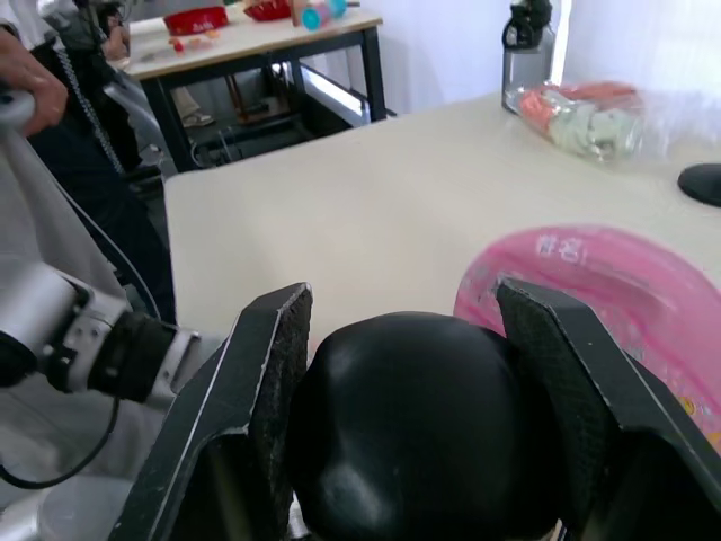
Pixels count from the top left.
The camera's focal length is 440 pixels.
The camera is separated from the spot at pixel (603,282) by 25.8 cm.
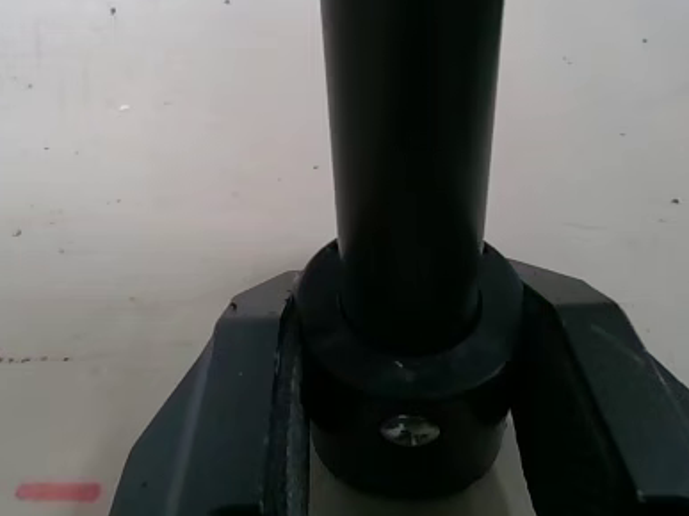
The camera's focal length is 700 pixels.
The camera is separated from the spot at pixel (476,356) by 7.8 cm.
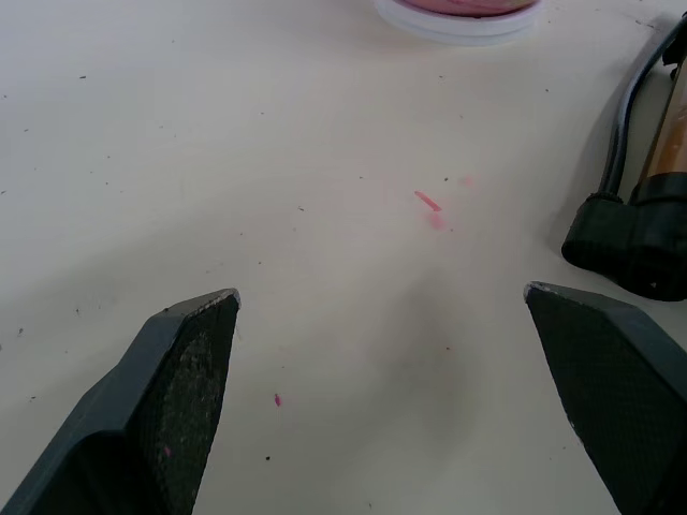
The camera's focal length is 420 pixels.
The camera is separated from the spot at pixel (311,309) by 13.7 cm.
